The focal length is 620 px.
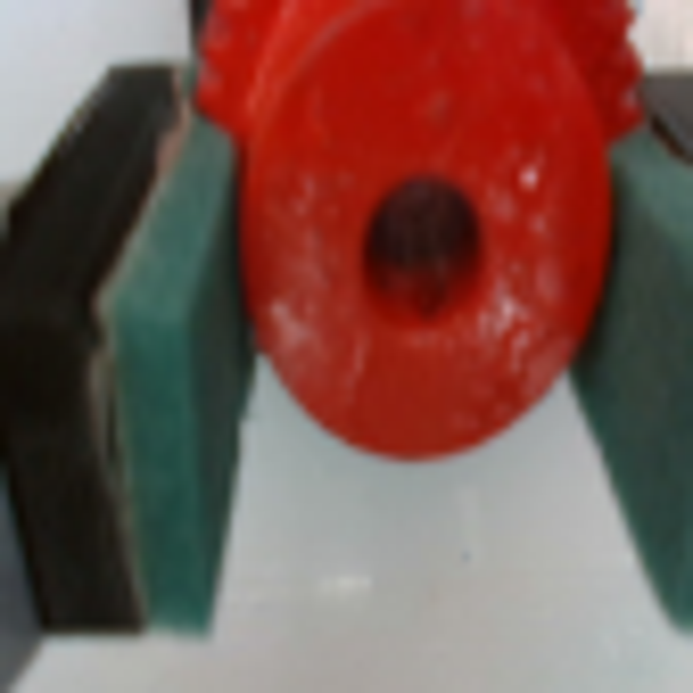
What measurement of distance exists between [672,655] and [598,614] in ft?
0.32

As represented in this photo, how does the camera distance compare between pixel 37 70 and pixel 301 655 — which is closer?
pixel 37 70

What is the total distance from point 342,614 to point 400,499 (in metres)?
0.10

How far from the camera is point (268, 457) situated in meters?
0.35

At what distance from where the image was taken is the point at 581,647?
0.43 metres

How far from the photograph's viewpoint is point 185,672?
0.44 m

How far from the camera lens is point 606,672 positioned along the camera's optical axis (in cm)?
44.0

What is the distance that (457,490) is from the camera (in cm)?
36.8

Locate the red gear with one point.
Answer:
[400, 259]

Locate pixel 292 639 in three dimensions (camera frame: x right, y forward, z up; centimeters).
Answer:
(-4.1, 41.3, -20.7)

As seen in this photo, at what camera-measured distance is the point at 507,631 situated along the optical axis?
0.41 metres

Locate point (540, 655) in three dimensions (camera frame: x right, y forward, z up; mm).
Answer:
(143, 428, -233)

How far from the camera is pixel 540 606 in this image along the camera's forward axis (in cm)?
40.6

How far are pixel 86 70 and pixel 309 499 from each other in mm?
277

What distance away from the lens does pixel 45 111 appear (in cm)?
31.5

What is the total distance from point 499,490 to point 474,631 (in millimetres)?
120

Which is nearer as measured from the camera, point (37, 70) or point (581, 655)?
point (37, 70)
